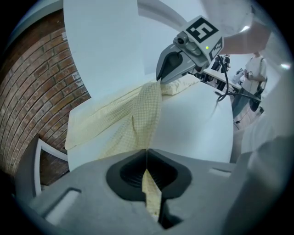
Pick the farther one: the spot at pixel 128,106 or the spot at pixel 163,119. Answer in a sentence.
It would be the spot at pixel 128,106.
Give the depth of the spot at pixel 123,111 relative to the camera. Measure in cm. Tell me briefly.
Depth: 23.4 cm.
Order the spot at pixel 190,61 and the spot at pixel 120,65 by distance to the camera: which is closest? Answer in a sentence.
It looks like the spot at pixel 190,61 is nearer.
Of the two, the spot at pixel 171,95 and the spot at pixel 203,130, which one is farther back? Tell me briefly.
Probably the spot at pixel 171,95.
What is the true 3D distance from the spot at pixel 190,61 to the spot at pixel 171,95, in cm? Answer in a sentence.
It comes to 17.2 cm.
